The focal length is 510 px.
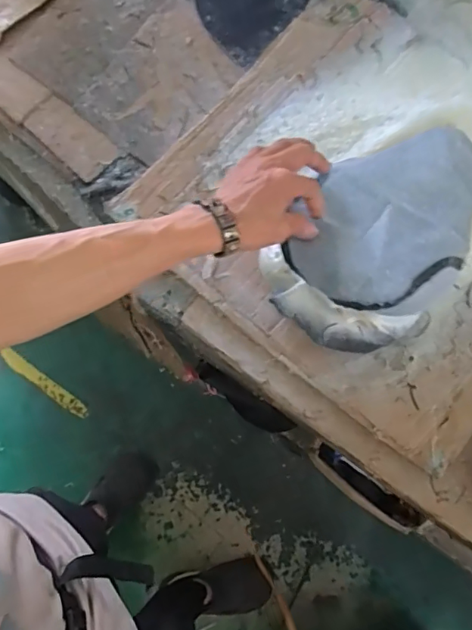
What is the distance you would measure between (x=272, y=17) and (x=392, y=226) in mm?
496

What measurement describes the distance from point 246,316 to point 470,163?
0.347 meters

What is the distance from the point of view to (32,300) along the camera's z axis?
386mm

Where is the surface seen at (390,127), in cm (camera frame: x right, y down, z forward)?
(23.4, -27.9, 77.4)

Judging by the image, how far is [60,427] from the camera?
1.444m

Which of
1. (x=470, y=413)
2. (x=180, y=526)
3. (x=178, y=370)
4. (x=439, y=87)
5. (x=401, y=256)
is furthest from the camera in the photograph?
(x=178, y=370)

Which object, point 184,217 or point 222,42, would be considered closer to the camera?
point 184,217

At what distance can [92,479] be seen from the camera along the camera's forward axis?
134.6 cm

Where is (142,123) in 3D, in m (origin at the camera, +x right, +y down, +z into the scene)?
(-0.147, -0.298, 0.823)

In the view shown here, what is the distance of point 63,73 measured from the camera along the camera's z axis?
2.806 ft

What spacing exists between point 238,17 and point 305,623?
4.396ft

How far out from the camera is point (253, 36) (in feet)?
2.794

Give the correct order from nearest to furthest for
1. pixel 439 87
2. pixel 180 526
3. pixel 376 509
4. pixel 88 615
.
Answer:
1. pixel 88 615
2. pixel 439 87
3. pixel 376 509
4. pixel 180 526

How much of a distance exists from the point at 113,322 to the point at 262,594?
846 mm

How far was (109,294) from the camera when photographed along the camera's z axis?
441 mm

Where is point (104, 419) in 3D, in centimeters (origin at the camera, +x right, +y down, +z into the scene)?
(-37.8, 30.5, 145.0)

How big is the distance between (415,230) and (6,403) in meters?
1.320

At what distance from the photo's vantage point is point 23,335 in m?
0.403

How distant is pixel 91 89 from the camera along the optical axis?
2.765 ft

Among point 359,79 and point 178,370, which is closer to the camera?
point 359,79

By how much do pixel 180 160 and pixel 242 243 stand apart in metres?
0.348

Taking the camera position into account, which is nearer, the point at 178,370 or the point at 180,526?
the point at 180,526

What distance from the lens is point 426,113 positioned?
0.778m
